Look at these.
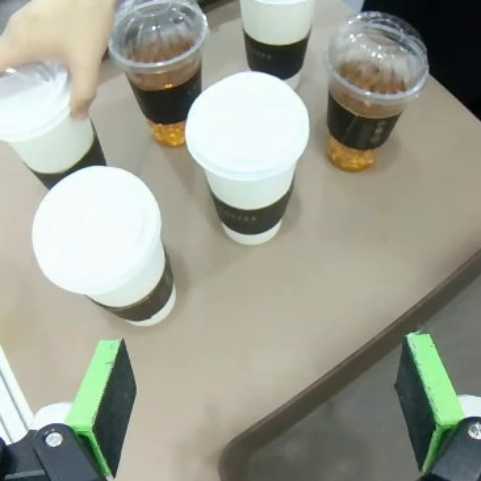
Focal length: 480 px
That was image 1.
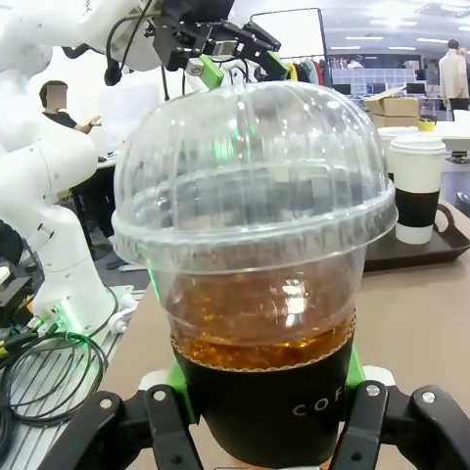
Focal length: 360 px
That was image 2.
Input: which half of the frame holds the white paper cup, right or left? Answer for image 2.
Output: right
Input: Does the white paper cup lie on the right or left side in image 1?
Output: left
